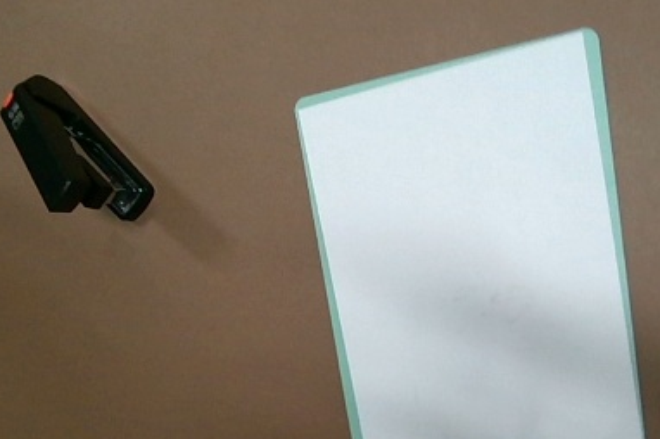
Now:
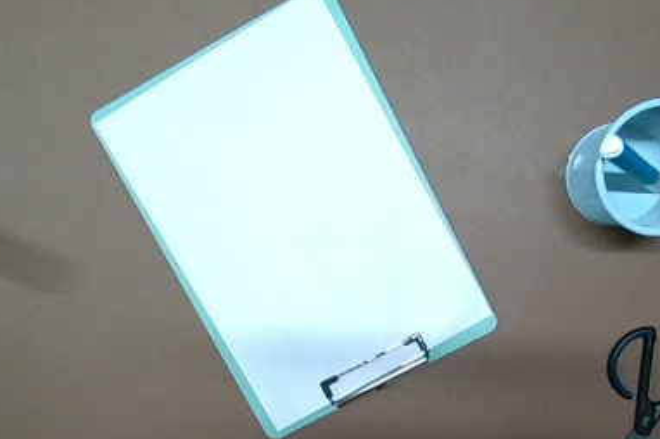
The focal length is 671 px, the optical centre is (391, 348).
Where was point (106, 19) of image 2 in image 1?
[346, 4]
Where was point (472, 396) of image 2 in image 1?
out of view
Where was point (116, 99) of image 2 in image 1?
[330, 90]
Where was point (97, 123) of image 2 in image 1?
[301, 109]
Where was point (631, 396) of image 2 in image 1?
out of view
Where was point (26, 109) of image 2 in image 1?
[239, 74]
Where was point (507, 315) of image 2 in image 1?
out of view
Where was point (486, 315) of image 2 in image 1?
out of view
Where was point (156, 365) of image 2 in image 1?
[276, 369]
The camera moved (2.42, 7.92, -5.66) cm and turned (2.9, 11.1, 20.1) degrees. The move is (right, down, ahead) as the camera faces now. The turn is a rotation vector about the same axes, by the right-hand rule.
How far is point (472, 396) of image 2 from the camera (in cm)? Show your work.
Same point in image 1: out of view, so can't triangulate
Depth by eye ≈ 57.5 cm
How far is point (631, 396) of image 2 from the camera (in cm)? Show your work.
Same point in image 1: out of view, so can't triangulate
Depth by eye ≈ 56.7 cm
